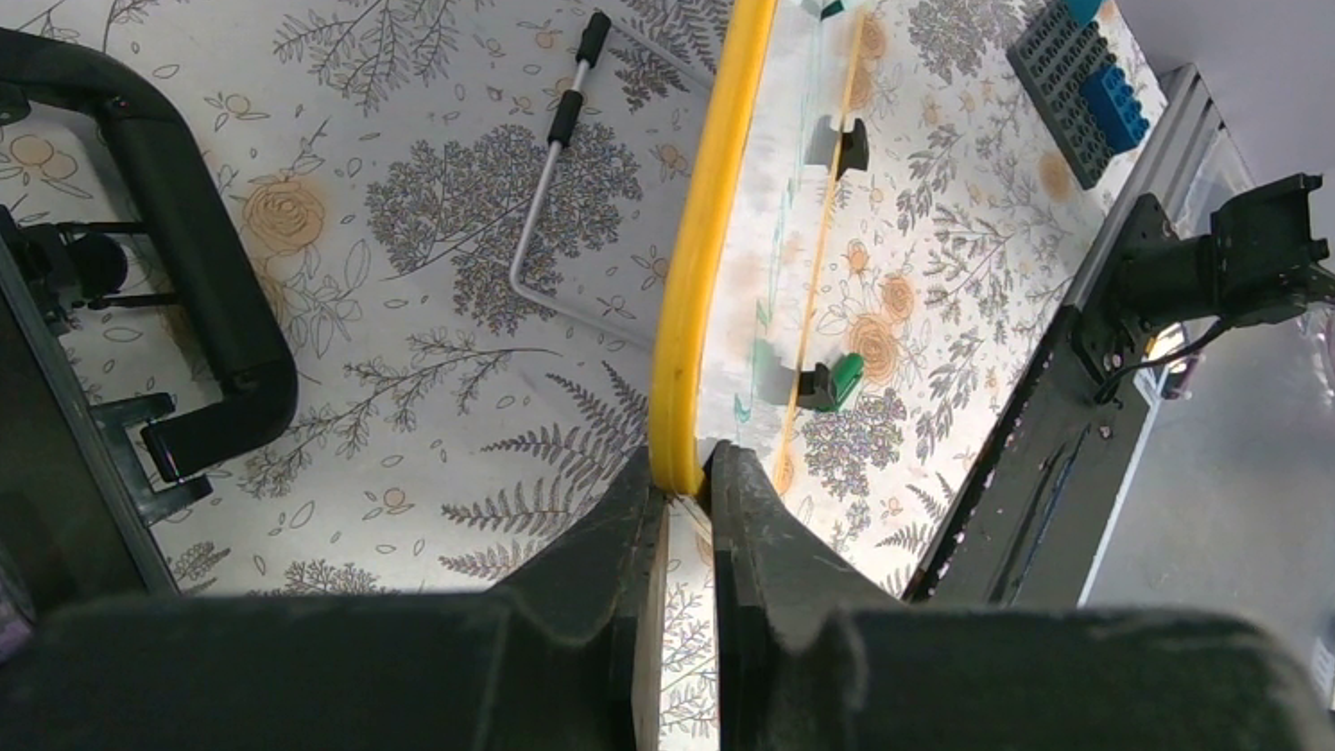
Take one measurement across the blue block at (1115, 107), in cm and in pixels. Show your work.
Actual size ≈ 6.6 cm
Edges: (1096, 72), (1135, 145)
Size in pixels = √((1135 - 1096)² + (145 - 72)²) = 83 px
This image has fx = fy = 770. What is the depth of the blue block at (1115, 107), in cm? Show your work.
Depth = focal length · actual size / size in pixels = 770 · 6.6 / 83 = 61.2 cm
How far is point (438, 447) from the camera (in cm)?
30.9
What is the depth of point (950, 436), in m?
0.484
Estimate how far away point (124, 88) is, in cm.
24.7
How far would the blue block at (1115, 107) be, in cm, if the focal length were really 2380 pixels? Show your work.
Depth = focal length · actual size / size in pixels = 2380 · 6.6 / 83 = 189.3 cm
